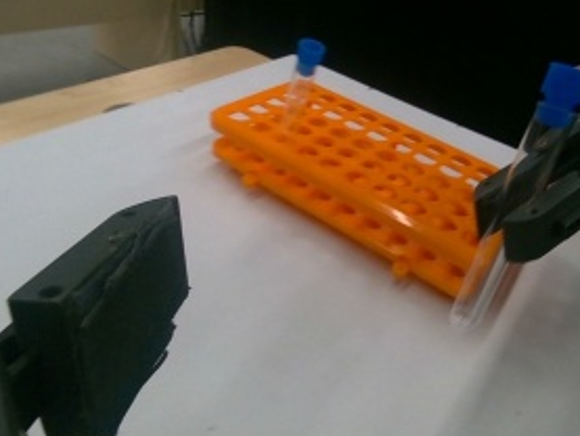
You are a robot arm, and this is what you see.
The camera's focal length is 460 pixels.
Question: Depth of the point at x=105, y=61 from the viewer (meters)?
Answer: 2.09 m

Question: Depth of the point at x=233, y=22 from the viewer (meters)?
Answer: 1.40 m

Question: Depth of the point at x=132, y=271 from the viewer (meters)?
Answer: 0.08 m

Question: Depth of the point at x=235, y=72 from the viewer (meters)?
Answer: 0.60 m

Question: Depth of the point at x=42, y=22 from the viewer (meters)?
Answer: 1.49 m

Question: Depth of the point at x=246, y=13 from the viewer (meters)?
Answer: 1.38 m

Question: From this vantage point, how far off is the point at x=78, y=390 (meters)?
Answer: 0.07 m

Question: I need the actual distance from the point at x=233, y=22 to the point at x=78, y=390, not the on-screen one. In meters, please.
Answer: 1.47 m

